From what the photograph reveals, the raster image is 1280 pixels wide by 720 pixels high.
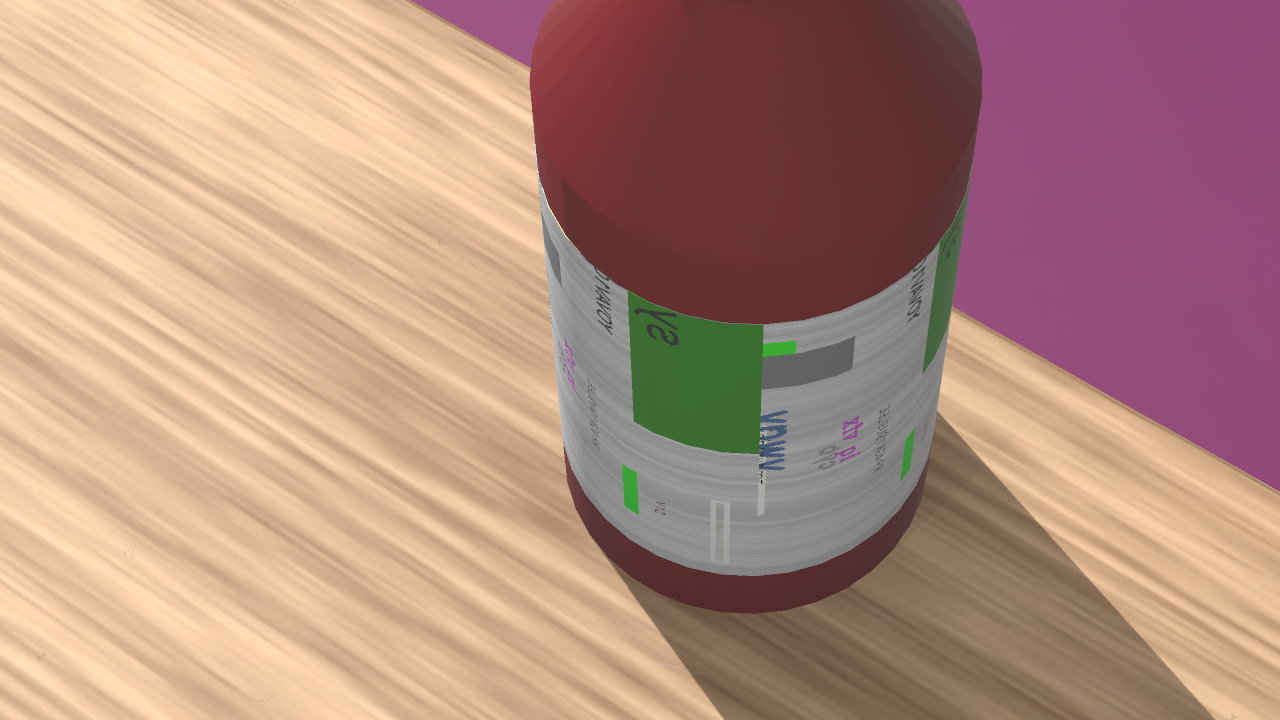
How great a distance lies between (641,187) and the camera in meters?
0.38

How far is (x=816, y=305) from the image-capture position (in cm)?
38.9

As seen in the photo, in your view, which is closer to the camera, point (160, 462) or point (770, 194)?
point (770, 194)

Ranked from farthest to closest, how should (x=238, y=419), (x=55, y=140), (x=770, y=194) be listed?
1. (x=55, y=140)
2. (x=238, y=419)
3. (x=770, y=194)

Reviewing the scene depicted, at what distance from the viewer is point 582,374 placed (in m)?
0.43

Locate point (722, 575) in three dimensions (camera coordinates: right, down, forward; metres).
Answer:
(0.014, 0.037, 0.462)

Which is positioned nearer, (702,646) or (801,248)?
(801,248)

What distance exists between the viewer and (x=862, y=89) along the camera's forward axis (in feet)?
1.21

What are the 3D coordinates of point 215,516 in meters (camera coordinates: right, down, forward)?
(-0.076, 0.028, 0.486)

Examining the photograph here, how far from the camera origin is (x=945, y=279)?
41.3 centimetres

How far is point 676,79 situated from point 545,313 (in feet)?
0.47

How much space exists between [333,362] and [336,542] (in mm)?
37

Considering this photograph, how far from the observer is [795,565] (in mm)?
460

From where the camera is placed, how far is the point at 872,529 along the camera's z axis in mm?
462

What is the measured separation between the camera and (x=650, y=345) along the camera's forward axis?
0.40 m

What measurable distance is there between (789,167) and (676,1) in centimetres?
2.8

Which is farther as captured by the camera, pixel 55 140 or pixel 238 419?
pixel 55 140

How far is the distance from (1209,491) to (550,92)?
16.2 cm

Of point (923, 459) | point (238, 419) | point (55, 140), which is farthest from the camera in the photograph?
point (55, 140)

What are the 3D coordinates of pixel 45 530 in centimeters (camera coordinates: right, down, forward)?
(-10.6, 3.1, 48.5)

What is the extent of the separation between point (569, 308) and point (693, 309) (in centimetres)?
3.3

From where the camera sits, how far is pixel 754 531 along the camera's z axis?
1.466 ft

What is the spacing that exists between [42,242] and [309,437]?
0.226 feet
